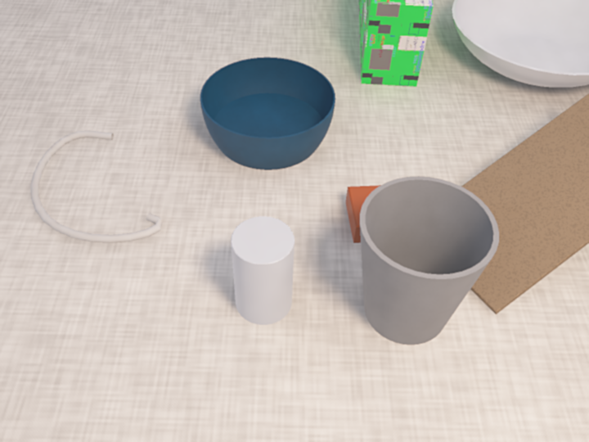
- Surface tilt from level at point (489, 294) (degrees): 18 deg
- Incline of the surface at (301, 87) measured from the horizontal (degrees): 76 deg
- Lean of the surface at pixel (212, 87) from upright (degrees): 5 deg
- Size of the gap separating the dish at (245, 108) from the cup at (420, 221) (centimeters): 11.2cm
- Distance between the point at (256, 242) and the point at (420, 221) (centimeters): 10.6cm
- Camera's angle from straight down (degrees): 42 deg
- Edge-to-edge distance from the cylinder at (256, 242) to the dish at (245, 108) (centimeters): 9.8cm
